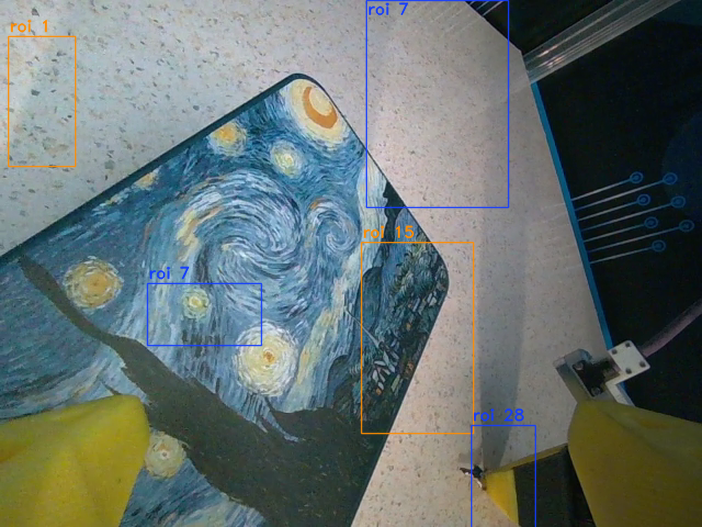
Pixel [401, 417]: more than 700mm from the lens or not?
No.
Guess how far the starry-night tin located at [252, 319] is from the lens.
Maybe 137mm.
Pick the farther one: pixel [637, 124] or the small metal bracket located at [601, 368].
Pixel [637, 124].
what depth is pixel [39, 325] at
The camera is 97mm from pixel [39, 325].
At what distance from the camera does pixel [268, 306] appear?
142mm or so.
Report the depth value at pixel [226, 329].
About 130mm from the camera.
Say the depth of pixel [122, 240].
115mm, roughly.
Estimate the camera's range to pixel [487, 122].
Approximately 530mm.
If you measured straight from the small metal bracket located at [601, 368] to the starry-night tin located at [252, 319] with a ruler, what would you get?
Around 254mm.
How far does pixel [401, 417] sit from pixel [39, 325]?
It's about 228mm.
